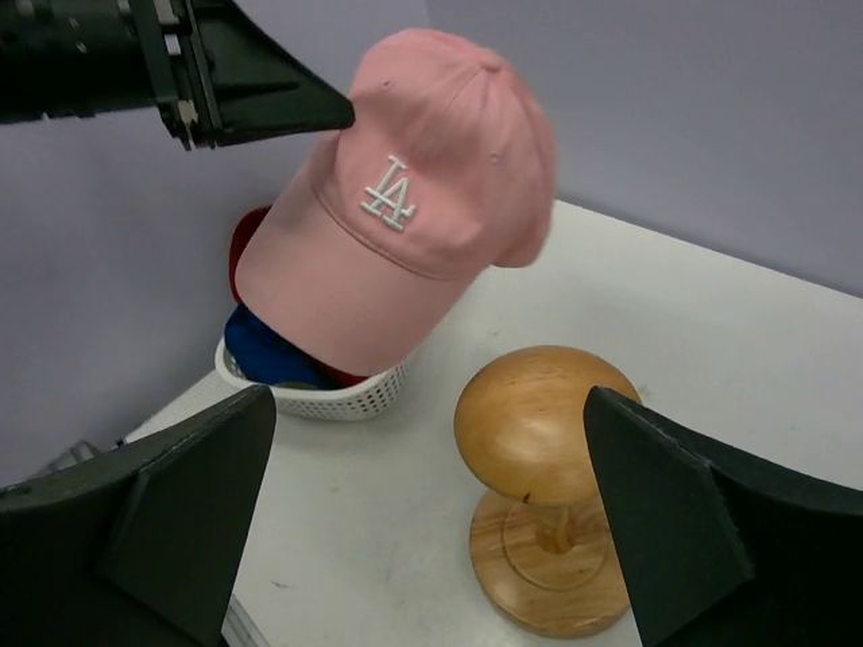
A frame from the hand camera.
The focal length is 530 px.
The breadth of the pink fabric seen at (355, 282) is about 14.3 cm.
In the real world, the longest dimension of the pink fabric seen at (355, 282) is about 21.2 cm.
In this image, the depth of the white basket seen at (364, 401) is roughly 58.4 cm.
